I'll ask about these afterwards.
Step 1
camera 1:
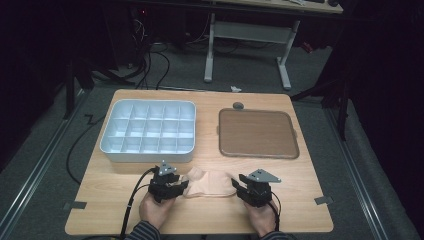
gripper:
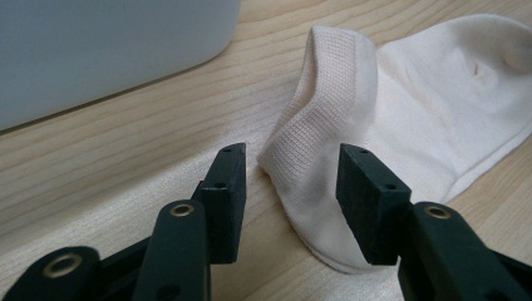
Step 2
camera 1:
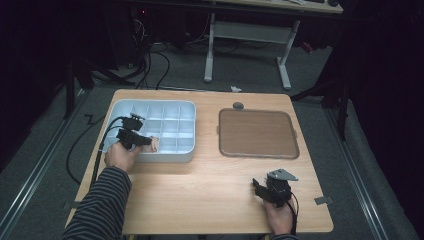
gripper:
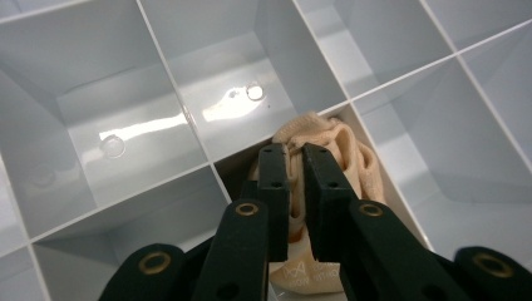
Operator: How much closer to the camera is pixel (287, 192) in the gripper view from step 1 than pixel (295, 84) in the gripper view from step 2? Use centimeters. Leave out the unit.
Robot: 5.2
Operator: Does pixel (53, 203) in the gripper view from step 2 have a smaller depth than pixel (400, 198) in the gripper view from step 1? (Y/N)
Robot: N
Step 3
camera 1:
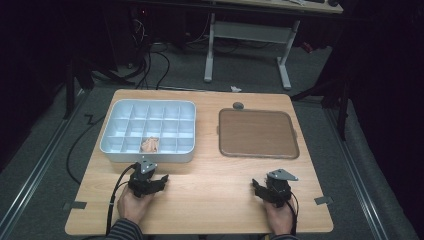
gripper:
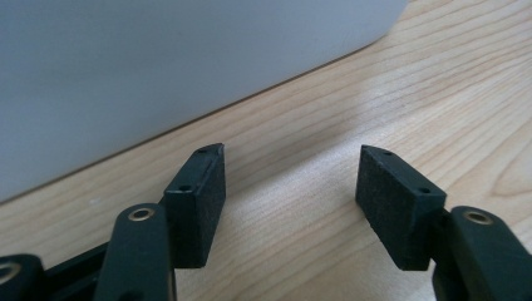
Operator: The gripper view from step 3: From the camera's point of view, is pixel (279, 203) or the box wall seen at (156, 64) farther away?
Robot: pixel (279, 203)
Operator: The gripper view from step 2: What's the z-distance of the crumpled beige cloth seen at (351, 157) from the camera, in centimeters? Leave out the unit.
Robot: 9.2
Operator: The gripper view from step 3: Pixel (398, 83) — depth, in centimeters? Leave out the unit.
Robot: 13.7
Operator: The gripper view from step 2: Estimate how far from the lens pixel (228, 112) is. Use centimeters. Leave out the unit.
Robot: 16.0
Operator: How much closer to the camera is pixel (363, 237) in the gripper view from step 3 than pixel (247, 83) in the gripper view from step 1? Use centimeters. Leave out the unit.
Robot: 3.8
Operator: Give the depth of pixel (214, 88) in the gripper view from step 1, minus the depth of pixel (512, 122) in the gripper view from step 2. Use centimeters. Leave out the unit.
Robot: -3.0
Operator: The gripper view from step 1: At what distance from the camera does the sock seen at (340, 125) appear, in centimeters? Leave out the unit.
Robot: 9.7
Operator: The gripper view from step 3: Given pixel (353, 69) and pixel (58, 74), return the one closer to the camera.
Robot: pixel (58, 74)
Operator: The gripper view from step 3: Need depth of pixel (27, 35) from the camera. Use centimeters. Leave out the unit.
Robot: 5.9
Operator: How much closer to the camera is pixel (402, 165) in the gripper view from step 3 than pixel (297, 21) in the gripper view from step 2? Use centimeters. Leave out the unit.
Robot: 4.4
